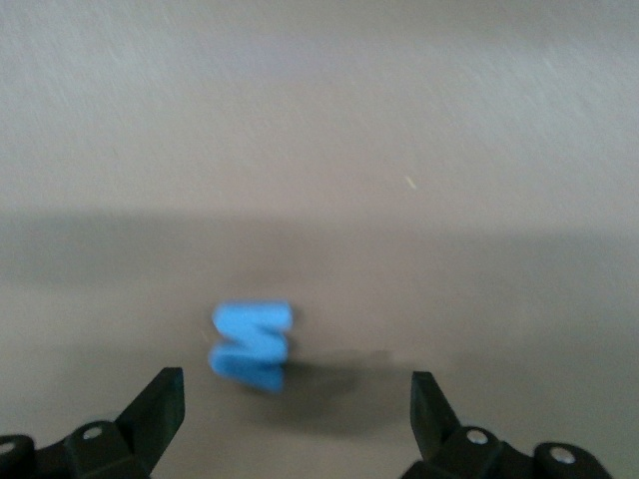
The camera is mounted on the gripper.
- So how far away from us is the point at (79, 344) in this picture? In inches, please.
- 6.6 inches
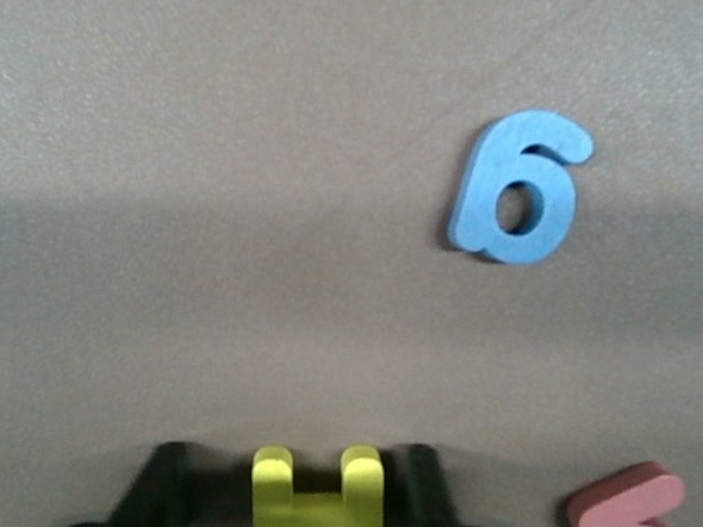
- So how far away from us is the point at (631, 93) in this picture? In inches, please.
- 5.7 inches
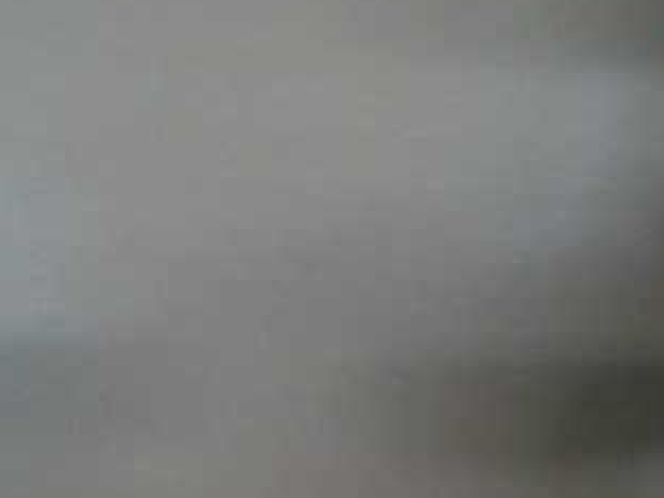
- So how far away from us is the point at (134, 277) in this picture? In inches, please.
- 9.0 inches
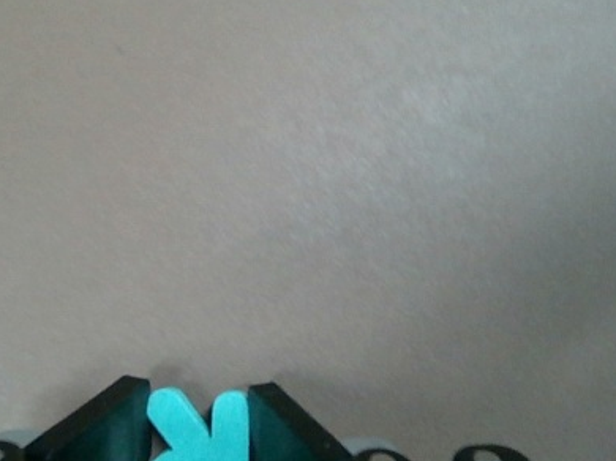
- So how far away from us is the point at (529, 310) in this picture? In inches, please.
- 7.0 inches
